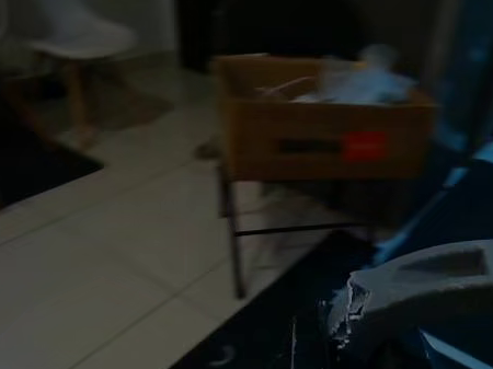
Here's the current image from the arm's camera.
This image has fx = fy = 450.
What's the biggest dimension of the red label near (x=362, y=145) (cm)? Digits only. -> 9.2
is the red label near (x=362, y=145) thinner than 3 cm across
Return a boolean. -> False
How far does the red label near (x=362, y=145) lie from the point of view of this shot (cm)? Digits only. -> 94.4
